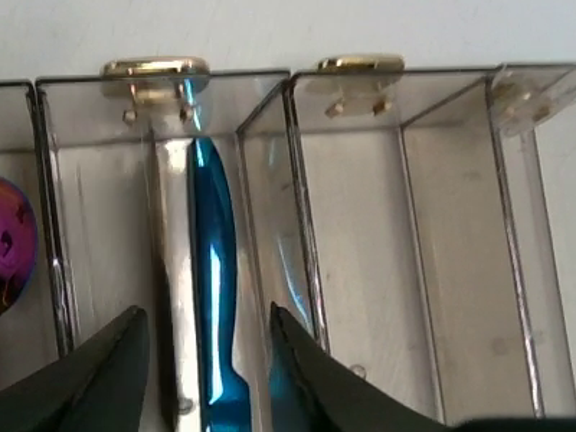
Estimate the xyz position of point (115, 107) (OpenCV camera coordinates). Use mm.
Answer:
(-58, -37, 188)

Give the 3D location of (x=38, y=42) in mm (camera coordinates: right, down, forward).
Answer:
(-101, -70, 224)

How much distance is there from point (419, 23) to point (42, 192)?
0.670ft

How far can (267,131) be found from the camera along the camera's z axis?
21.4cm

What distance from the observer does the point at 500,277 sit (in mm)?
225

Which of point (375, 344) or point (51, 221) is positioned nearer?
point (51, 221)

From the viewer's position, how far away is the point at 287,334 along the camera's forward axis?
0.385 ft

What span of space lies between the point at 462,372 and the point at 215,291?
0.114m

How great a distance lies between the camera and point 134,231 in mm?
224

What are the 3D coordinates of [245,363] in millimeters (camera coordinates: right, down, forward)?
(-18, 62, 231)

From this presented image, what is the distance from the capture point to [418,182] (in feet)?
0.880

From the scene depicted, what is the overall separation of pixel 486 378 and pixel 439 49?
15.8 cm

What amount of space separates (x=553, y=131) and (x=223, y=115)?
0.579 feet

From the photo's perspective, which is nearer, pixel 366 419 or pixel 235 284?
pixel 366 419

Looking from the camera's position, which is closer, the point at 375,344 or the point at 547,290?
the point at 375,344

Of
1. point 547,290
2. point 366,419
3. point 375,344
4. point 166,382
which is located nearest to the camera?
point 366,419

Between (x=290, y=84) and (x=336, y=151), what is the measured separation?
0.078 meters

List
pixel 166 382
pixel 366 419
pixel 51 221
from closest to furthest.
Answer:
pixel 366 419 → pixel 51 221 → pixel 166 382

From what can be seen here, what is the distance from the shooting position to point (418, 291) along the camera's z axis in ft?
0.869

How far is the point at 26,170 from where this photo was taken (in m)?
0.212

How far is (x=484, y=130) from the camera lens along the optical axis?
8.79 inches

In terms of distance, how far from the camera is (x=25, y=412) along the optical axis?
0.072 metres

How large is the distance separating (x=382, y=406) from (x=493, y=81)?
0.550 feet
